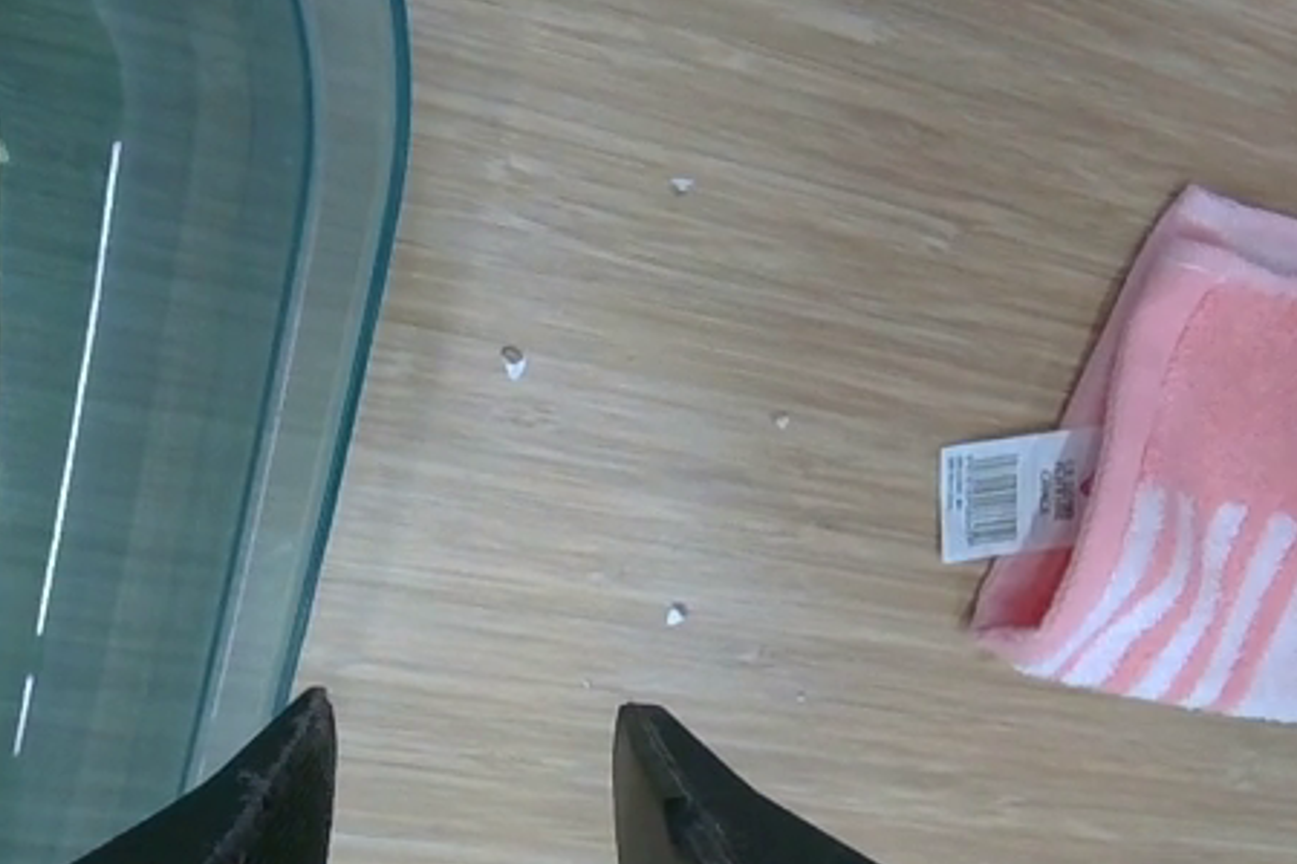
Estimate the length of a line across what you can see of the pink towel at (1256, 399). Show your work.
Actual size ≈ 12.8 cm
Opposite edges: (1195, 706), (1292, 221)
Size in pixels = √((1292 - 1195)² + (706 - 221)²) = 495 px
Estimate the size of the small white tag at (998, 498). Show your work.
Actual size ≈ 4.0 cm
Opposite edges: (939, 506), (1090, 486)
Size in pixels = √((1090 - 939)² + (506 - 486)²) = 152 px
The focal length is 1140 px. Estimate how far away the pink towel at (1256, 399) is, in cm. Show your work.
Depth = focal length · actual size / size in pixels = 1140 · 12.8 / 495 = 29.5 cm
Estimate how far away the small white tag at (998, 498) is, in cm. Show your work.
Depth = focal length · actual size / size in pixels = 1140 · 4.0 / 152 = 30.0 cm
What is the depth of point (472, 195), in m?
0.24
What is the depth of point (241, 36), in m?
0.22
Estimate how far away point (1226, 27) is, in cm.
24.9
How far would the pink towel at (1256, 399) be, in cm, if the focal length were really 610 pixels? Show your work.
Depth = focal length · actual size / size in pixels = 610 · 12.8 / 495 = 15.8 cm
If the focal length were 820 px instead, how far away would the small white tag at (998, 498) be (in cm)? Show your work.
Depth = focal length · actual size / size in pixels = 820 · 4.0 / 152 = 21.6 cm
